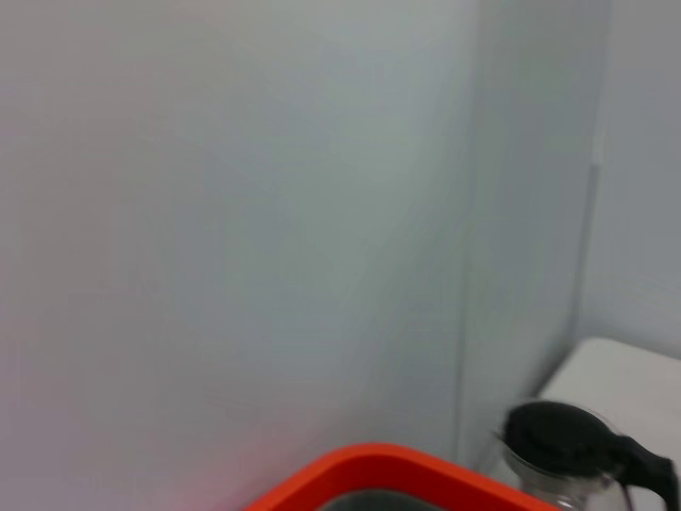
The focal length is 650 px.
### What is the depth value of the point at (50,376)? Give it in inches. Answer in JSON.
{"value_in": 8.4}

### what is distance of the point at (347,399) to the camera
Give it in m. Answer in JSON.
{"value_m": 0.370}

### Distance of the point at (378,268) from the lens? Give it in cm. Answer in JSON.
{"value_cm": 36.5}

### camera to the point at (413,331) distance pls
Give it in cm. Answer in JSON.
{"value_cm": 42.1}

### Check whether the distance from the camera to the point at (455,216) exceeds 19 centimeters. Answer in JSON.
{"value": true}

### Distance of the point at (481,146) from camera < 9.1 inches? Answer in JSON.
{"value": false}

